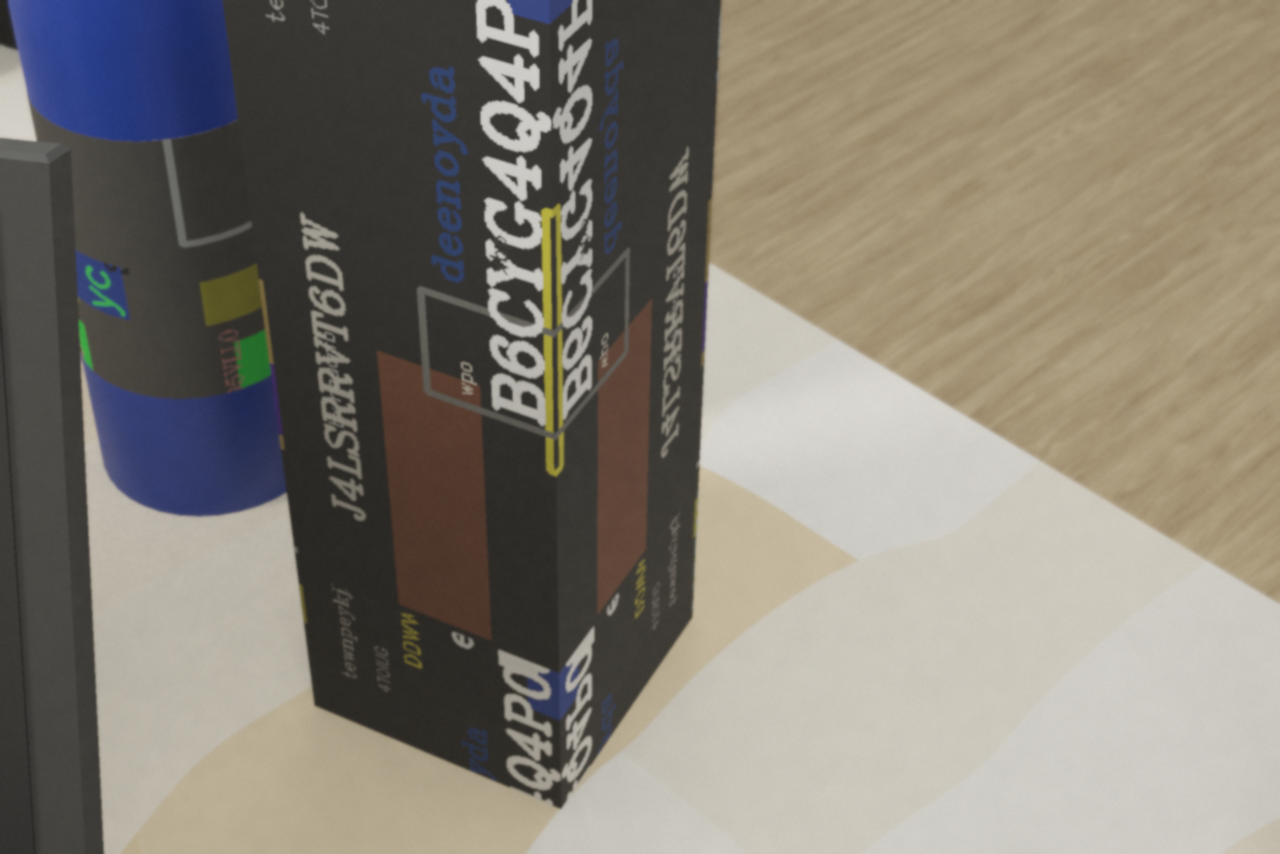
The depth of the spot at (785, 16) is 2.40 meters.
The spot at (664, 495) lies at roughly 0.46 meters from the camera.
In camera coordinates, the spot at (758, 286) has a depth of 2.00 meters.
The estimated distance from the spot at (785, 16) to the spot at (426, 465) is 2.05 meters.
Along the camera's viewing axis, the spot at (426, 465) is 0.41 meters out.
